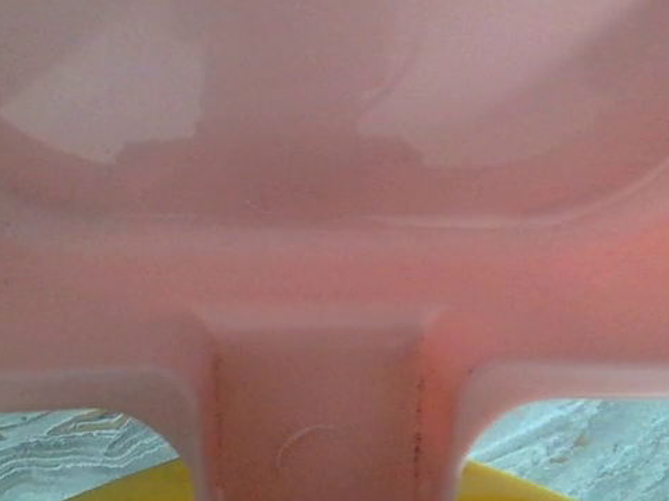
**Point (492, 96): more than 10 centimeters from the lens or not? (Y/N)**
N.

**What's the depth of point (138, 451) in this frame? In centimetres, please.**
Roughly 12.5 centimeters.

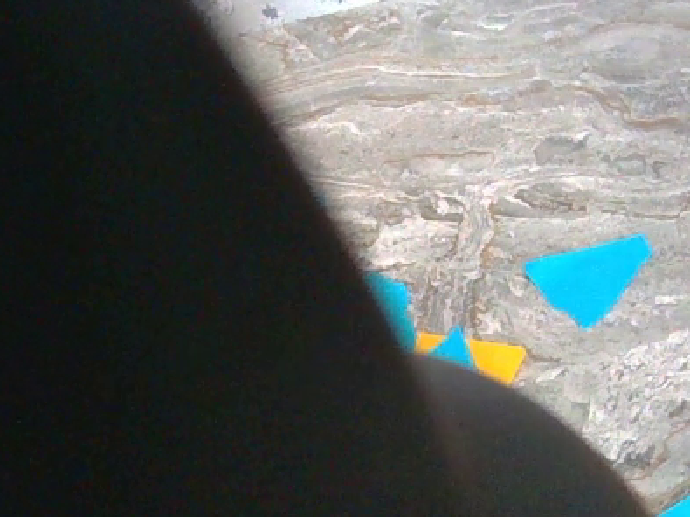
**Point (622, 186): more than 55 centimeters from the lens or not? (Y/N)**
N.

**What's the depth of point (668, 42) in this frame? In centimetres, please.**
Roughly 43.7 centimeters.

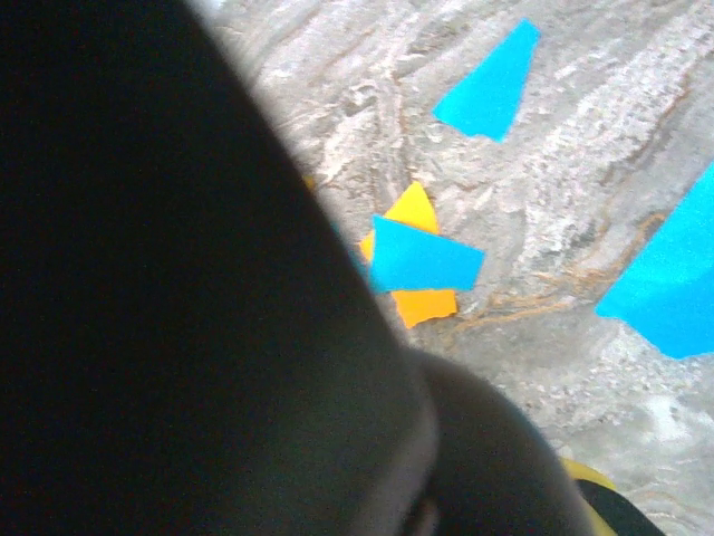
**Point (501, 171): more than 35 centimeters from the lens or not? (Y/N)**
N.

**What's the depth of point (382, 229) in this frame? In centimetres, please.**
Roughly 26.5 centimeters.

